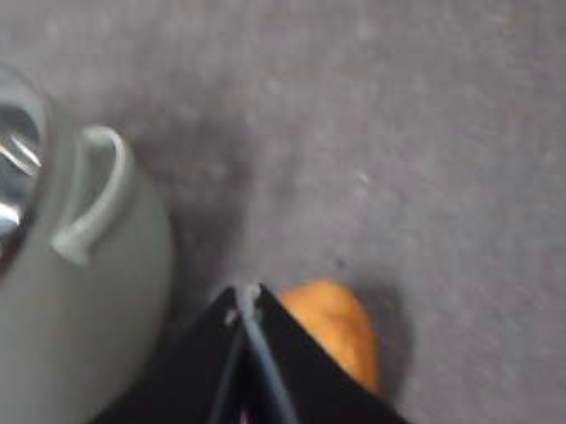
Please tell me whether the potato at [331, 330] or the spot at pixel [336, 169] is farther from the camera. Tell me briefly.
Answer:
The spot at pixel [336, 169], by depth.
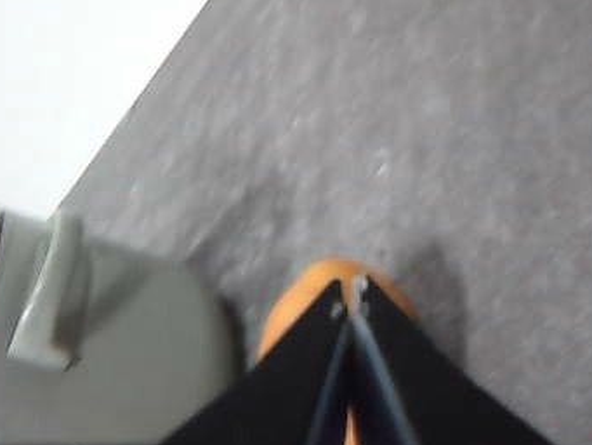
Please tell me whether the spot at pixel [519, 157] or the spot at pixel [188, 216] is farther from the camera. Tell me briefly.
Answer:
The spot at pixel [188, 216], by depth.
